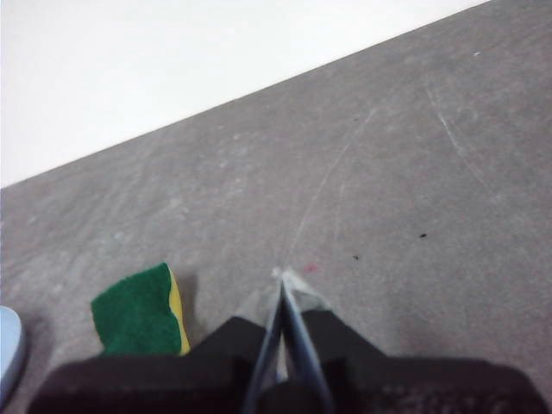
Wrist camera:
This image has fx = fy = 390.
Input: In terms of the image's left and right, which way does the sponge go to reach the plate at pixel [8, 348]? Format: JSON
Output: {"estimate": "left"}
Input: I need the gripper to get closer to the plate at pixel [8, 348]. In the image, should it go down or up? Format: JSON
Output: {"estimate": "down"}
